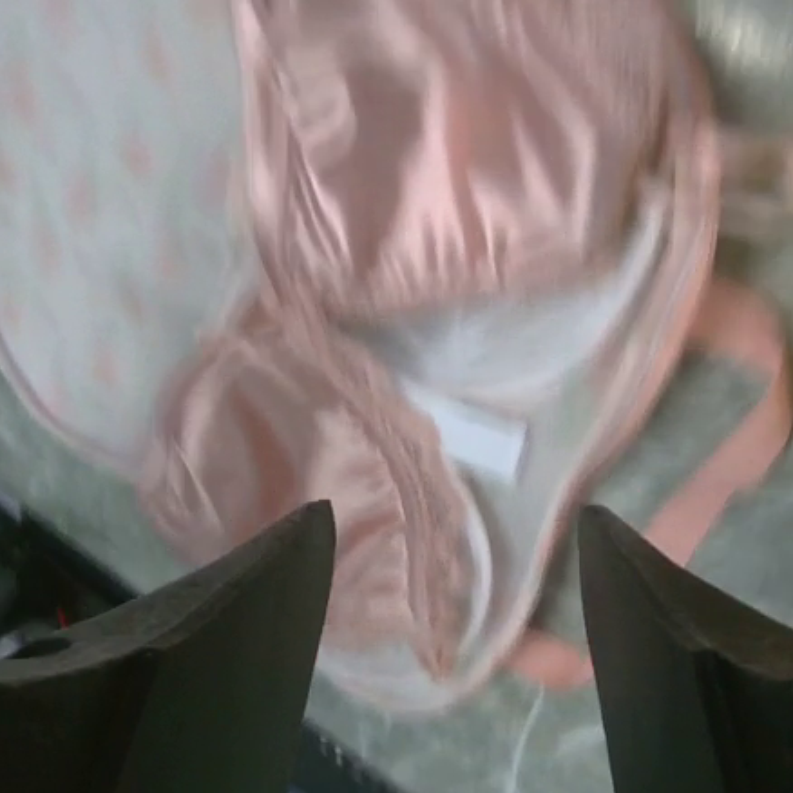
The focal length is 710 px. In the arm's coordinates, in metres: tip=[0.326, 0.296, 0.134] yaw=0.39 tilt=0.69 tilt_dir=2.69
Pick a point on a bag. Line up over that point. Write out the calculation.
Bag: at (417, 317)
Going straight down, the gripper lands at: (609, 389)
Gap right in the picture ≈ -0.079 m
Gap up in the picture ≈ 0.013 m
Picture right, in the arm's axes = (cos(yaw), sin(yaw)) = (cos(0.39), sin(0.39)) = (0.925, 0.380)
Picture up, in the arm's axes = (-sin(yaw), cos(yaw)) = (-0.380, 0.925)
Move = gap right * picture right + gap up * picture up = -0.079 * (0.925, 0.380) + 0.013 * (-0.380, 0.925) = (-0.078, -0.018) m
Target = tip + move = (0.326, 0.296) + (-0.078, -0.018) = (0.248, 0.278) m
Distance to move = sqrt((-0.078)^2 + (-0.018)^2) = 0.080 m
Lined up before moving (within 0.02 m)? 0.080 >= 0.02, so no
